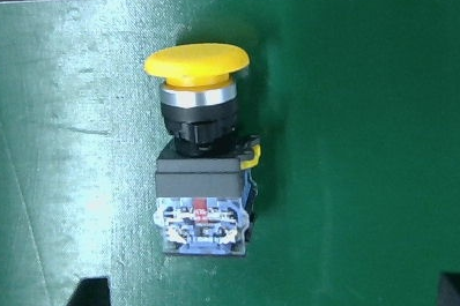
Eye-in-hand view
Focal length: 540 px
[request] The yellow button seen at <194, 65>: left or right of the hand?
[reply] left
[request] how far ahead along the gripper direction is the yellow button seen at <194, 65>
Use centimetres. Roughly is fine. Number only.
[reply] 4
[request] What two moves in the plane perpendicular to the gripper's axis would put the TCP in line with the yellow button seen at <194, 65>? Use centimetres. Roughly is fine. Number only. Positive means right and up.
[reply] -3, 6
